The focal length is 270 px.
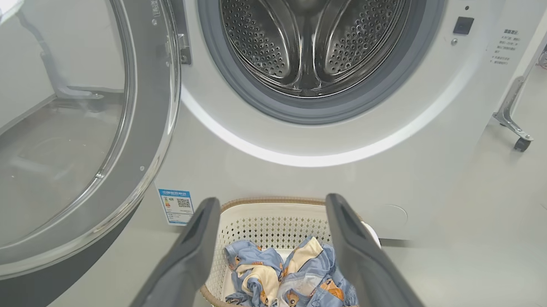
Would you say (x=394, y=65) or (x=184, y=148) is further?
(x=184, y=148)

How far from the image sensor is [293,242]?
0.592 metres

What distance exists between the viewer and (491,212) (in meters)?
0.769

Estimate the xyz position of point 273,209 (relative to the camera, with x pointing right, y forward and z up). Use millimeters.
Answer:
(-2, 551, -114)

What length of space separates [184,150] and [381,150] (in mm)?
357

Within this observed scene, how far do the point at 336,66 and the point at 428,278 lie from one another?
56.1cm

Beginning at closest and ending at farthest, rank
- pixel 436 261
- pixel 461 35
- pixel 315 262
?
pixel 461 35, pixel 315 262, pixel 436 261

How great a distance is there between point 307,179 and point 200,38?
1.004 ft

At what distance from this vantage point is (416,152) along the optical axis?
1.602 feet

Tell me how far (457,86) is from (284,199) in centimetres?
34.7

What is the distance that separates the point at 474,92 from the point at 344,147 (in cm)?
21.3

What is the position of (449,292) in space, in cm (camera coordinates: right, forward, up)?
(36.8, 55.5, -29.1)

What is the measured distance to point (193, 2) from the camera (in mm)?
398

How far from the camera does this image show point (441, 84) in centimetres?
44.2

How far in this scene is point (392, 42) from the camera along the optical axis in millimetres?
443

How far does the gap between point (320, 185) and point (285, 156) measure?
9.2 centimetres

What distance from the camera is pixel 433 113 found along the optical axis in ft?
1.493

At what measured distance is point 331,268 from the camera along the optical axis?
47.8 centimetres

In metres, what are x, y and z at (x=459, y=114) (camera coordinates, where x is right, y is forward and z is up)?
(0.298, 0.448, 0.063)

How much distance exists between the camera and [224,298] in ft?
1.598

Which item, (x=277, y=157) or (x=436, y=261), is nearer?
(x=277, y=157)

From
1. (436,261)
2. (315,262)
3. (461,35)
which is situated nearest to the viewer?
(461,35)
